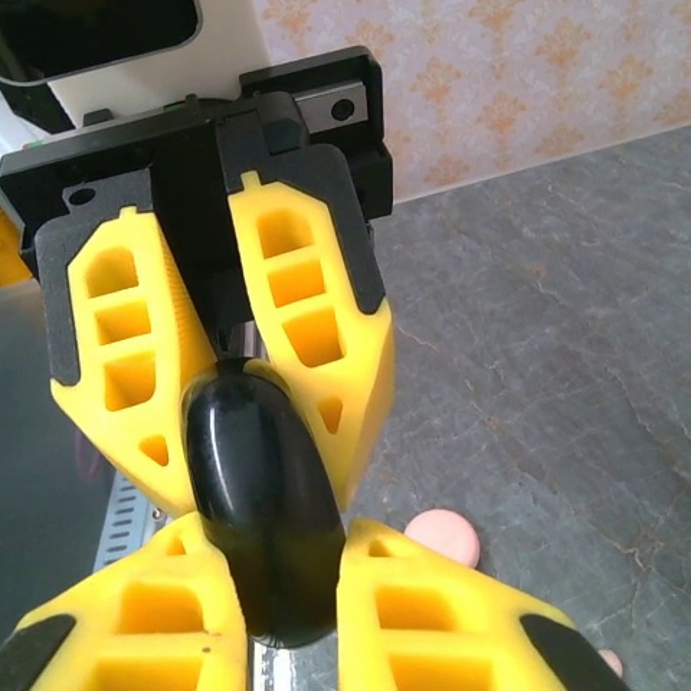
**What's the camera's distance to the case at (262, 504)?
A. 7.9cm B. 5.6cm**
A.

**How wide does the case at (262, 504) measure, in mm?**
20mm.

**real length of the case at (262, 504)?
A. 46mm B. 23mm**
A.

